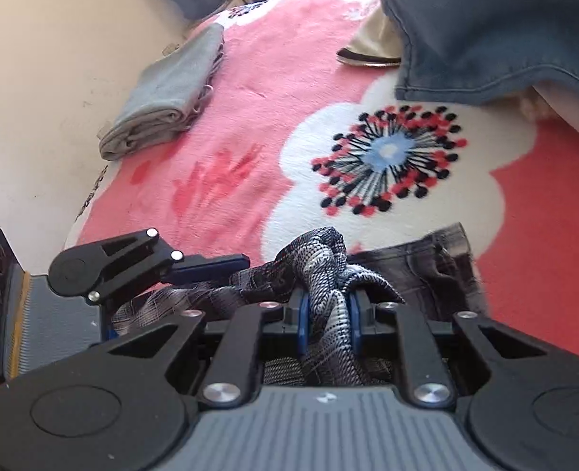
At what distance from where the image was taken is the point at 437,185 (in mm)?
247

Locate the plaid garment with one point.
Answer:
(328,277)

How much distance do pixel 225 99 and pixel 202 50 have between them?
14.5 cm

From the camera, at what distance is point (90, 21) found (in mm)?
1235

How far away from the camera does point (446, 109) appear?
0.28 m

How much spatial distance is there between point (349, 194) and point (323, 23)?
1.115ft

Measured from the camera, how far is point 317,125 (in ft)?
1.16

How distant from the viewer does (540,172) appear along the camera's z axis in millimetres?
207

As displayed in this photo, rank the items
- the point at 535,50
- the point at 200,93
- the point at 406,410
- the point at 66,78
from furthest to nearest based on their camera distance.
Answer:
the point at 66,78 > the point at 200,93 > the point at 535,50 > the point at 406,410

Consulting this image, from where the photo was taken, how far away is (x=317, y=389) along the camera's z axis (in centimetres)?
6.3

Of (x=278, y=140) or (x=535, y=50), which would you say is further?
(x=278, y=140)

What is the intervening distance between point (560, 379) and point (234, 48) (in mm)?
659

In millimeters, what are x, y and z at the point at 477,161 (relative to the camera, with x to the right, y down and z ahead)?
(142, -57, 239)

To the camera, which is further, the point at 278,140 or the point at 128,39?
the point at 128,39

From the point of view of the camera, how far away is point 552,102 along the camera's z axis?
0.21 meters

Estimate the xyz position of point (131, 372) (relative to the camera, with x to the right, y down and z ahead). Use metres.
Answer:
(-0.034, 0.028, 0.065)

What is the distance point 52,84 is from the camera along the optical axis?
45.26 inches

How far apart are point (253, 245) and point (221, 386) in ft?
0.81
